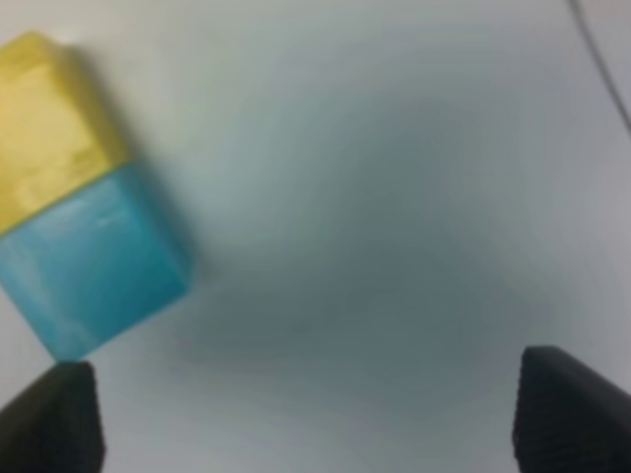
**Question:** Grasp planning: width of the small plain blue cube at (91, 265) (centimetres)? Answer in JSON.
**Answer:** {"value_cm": 4.5}

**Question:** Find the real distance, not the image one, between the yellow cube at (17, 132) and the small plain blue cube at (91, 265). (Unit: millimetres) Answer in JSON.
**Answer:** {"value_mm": 39}

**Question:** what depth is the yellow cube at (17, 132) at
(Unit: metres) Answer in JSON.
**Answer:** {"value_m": 0.173}

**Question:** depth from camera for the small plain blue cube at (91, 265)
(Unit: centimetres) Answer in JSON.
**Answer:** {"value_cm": 18.1}

